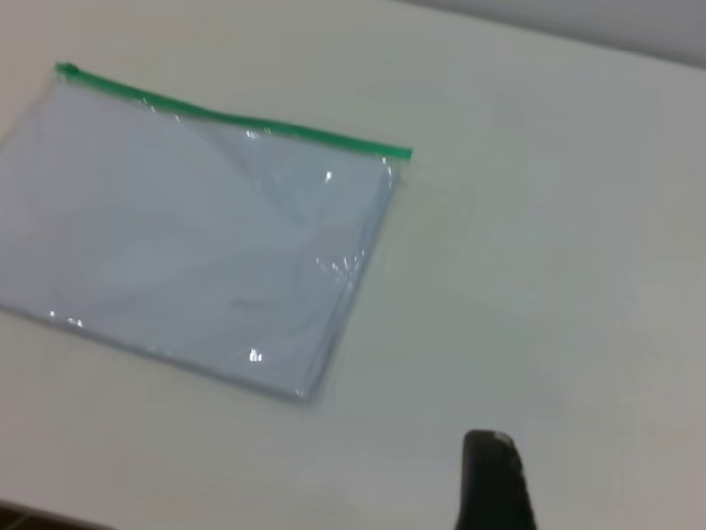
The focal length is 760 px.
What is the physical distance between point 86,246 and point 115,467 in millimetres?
171

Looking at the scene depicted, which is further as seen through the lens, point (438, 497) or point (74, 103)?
point (74, 103)

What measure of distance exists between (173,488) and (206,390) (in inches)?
2.64

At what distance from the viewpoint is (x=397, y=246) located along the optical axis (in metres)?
0.585

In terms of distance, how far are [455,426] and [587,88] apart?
1.201 ft

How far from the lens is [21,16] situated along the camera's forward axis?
69.2 centimetres

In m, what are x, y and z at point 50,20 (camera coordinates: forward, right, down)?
(0.692, -0.271, -0.219)

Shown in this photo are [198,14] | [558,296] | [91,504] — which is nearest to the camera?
[91,504]

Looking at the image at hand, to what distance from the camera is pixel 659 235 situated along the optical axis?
613mm

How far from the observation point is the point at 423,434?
50.2cm

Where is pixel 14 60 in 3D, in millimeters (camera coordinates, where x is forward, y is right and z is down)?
(660, -289, -175)

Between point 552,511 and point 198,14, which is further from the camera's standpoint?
point 198,14

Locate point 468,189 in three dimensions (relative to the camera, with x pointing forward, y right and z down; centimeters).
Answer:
(62.3, 9.5, -6.2)

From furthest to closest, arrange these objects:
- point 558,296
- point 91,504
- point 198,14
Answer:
point 198,14, point 558,296, point 91,504

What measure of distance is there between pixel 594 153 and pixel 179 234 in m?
0.357

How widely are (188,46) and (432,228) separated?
0.283m

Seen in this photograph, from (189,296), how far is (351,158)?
182 millimetres

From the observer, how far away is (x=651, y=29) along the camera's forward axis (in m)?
0.732

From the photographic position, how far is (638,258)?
0.599 metres

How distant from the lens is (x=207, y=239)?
573 millimetres

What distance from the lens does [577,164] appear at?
649 mm

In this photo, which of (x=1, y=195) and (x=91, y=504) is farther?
(x=1, y=195)

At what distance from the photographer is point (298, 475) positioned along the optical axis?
1.572 feet
